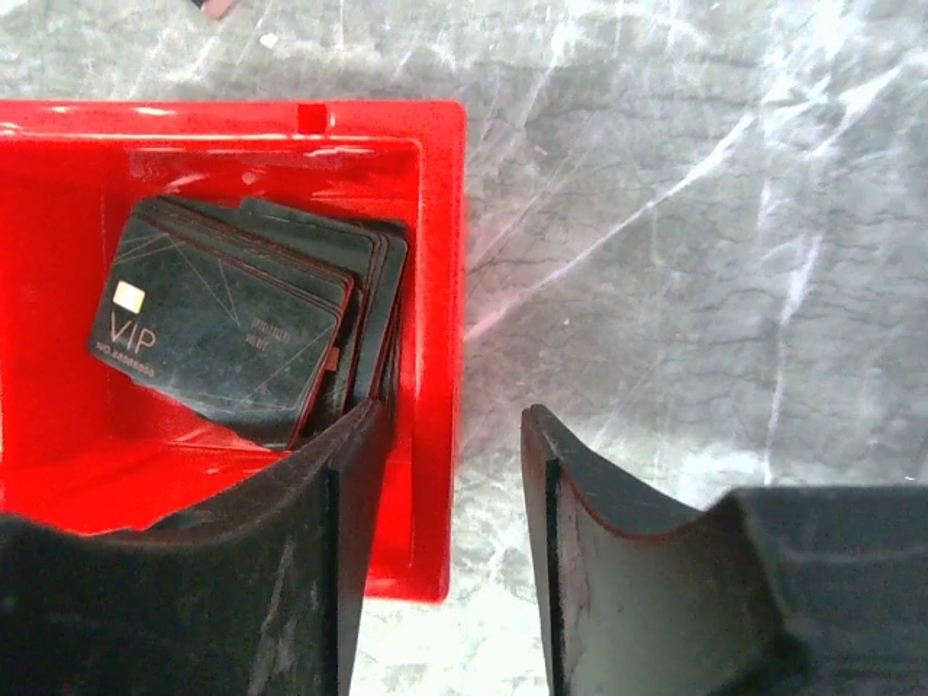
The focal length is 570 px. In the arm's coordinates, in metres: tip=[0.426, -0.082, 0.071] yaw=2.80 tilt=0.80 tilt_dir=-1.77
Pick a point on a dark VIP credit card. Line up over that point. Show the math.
Dark VIP credit card: at (195, 322)
Where the gripper would land: (463, 408)
Error right in the picture ≈ -0.103 m
Error up in the picture ≈ 0.020 m
Picture right, in the arm's axes = (cos(yaw), sin(yaw)) = (cos(2.80), sin(2.80)) = (-0.942, 0.335)
Picture up, in the arm's axes = (-sin(yaw), cos(yaw)) = (-0.335, -0.942)
Move = error right × picture right + error up × picture up = -0.103 × (-0.942, 0.335) + 0.020 × (-0.335, -0.942) = (0.090, -0.053) m
New position = tip + move = (0.426, -0.082) + (0.090, -0.053) = (0.516, -0.135) m
Distance to move = √(0.090² + (-0.053)²) = 0.104 m
Lined up before moving (within 0.02 m)? 0.104 ≥ 0.02, so no
